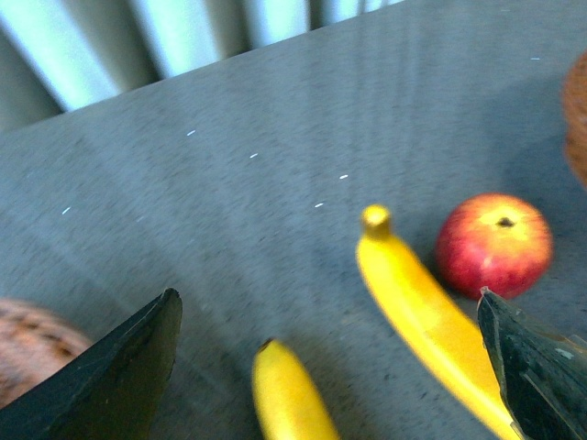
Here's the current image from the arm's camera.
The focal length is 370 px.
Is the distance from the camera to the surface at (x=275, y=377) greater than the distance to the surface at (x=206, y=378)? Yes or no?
No
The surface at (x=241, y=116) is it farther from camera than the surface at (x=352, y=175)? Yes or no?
Yes
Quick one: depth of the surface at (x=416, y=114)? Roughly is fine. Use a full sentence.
From where the picture was taken, the surface at (x=416, y=114) is about 15 inches away.
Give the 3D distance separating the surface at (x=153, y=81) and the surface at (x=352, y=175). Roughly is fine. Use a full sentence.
As the crow flies, the surface at (x=153, y=81) to the surface at (x=352, y=175) is 12 inches.
